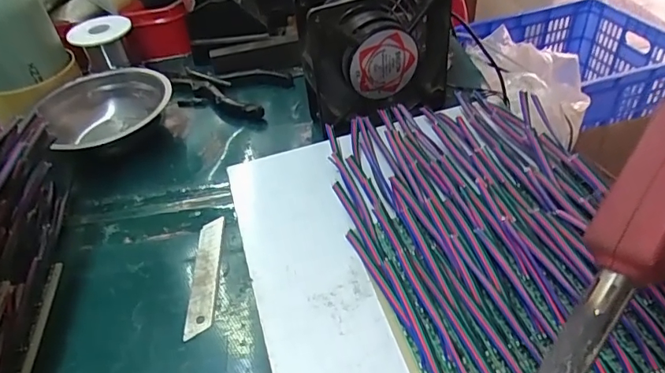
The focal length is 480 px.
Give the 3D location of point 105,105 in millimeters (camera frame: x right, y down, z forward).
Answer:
(-223, -80, 475)

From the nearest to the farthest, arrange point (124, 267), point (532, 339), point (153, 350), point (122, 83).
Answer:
point (532, 339)
point (153, 350)
point (124, 267)
point (122, 83)

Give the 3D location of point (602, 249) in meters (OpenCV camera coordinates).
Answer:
(0.102, 0.024, 0.182)

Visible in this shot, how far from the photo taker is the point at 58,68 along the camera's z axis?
0.48 m

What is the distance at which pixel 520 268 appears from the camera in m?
0.27

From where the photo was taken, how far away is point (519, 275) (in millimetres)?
267

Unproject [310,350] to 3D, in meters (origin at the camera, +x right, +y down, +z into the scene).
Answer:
(-0.011, 0.083, 0.245)

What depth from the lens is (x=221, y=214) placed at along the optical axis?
374 millimetres

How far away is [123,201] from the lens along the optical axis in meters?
0.40

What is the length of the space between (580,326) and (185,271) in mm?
247

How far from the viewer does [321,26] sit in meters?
0.37

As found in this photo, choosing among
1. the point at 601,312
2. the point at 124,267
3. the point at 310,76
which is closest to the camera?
the point at 601,312

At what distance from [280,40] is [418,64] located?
0.568 ft

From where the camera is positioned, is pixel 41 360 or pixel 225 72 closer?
pixel 41 360

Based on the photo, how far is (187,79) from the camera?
51.0 centimetres

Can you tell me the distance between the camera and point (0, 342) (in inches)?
11.65

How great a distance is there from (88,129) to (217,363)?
0.29 m

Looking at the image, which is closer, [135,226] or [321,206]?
[321,206]

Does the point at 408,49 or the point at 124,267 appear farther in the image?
the point at 408,49

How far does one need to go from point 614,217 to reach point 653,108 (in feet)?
3.90

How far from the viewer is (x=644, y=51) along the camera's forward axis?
4.297 feet

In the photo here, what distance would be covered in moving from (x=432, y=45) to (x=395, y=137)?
12.0 centimetres

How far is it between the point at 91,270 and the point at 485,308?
26.7 centimetres
